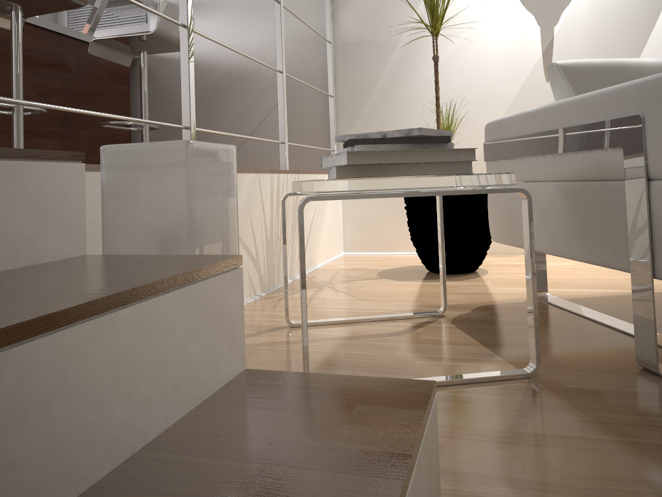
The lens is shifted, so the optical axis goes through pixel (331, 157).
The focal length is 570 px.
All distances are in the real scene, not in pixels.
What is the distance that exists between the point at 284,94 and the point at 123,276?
182 centimetres

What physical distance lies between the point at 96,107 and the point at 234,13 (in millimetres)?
943

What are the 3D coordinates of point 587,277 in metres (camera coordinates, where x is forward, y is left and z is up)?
(2.14, -0.97, -0.45)

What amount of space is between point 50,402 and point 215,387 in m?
0.27

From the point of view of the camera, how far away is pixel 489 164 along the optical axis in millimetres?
1795

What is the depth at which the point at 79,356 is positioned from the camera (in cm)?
46

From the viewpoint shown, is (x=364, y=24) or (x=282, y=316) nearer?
(x=282, y=316)

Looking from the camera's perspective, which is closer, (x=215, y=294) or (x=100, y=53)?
(x=215, y=294)

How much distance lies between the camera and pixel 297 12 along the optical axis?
10.5ft

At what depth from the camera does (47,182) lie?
2.51ft

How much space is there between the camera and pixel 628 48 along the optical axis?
8.92 feet

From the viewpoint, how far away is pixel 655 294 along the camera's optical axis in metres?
1.79

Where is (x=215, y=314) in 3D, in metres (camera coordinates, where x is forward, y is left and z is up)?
(0.68, 0.14, -0.19)

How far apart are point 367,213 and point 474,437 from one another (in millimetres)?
2203

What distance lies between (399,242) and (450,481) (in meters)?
2.28

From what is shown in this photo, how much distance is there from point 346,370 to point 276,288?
3.21 feet

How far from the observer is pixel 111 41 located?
2.79 m

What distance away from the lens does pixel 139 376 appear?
1.76 feet

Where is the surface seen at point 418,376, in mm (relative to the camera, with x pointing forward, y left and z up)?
(1133, -175, -437)

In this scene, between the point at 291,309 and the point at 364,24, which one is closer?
the point at 291,309

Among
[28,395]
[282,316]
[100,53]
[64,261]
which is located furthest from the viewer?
[100,53]

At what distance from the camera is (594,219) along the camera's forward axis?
1.26 m

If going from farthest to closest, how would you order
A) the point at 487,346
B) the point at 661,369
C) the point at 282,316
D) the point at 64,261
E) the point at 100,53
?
1. the point at 100,53
2. the point at 282,316
3. the point at 487,346
4. the point at 661,369
5. the point at 64,261
